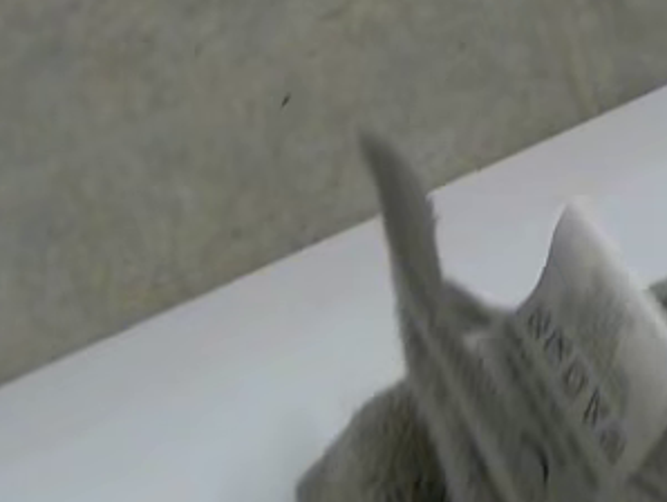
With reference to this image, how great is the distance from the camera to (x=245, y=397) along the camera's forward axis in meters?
0.427

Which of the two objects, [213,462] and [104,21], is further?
[104,21]

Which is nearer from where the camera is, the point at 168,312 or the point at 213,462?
the point at 213,462

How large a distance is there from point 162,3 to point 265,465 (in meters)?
0.336

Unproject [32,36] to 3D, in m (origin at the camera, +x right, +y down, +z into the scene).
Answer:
(-0.185, -0.134, 0.573)

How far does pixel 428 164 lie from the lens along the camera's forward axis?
2.050ft

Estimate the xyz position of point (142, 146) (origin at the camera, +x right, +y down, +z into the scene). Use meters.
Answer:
(-0.123, -0.069, 0.596)

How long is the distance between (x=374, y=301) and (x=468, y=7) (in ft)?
0.821

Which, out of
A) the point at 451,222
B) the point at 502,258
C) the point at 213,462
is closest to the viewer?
the point at 213,462

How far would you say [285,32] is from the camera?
592 millimetres

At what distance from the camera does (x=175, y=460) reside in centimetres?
39.7

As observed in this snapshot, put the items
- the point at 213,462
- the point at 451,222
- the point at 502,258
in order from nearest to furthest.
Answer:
the point at 213,462
the point at 502,258
the point at 451,222

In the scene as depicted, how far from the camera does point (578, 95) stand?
2.064 feet

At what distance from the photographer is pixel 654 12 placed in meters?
0.623

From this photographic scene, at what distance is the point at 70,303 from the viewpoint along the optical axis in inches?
24.15

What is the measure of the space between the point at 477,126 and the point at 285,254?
0.535 feet

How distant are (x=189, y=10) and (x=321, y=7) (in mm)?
85

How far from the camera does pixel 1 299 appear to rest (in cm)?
60.7

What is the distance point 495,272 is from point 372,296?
0.237 feet

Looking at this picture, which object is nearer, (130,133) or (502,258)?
(502,258)

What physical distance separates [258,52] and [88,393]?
0.774 ft

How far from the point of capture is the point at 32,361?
0.618 meters

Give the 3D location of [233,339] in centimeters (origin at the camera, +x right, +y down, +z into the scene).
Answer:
(-5.3, 4.8, 51.0)
